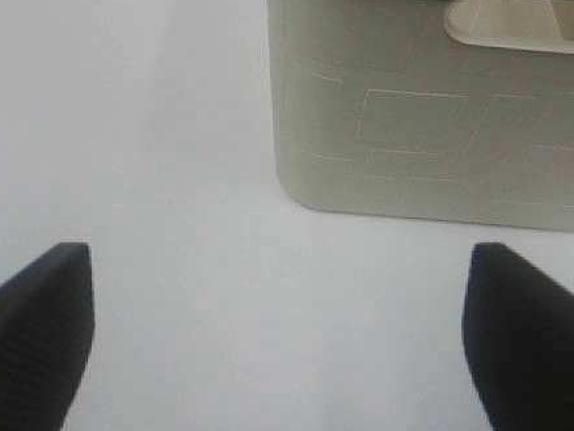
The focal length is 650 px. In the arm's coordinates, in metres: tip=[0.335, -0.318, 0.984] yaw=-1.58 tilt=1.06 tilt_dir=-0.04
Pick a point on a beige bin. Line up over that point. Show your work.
Beige bin: pixel (452, 115)
Going straight down, the gripper lands: below the image
Offset right in the image: about 0.093 m
Offset up in the image: about 0.148 m
Image right, in the arm's axes = (cos(yaw), sin(yaw)) = (cos(-1.58), sin(-1.58)) = (-0.009, -1.000)
Image up, in the arm's axes = (-sin(yaw), cos(yaw)) = (1.000, -0.009)
Move = offset right * image right + offset up * image up = 0.093 * (-0.009, -1.000) + 0.148 * (1.000, -0.009) = (0.147, -0.094) m
Goal = tip + move = (0.335, -0.318) + (0.147, -0.094) = (0.482, -0.412) m
Distance to move = sqrt(0.147^2 + (-0.094)^2) = 0.174 m
Already lined up (within 0.02 m)? 0.174 >= 0.02, so no
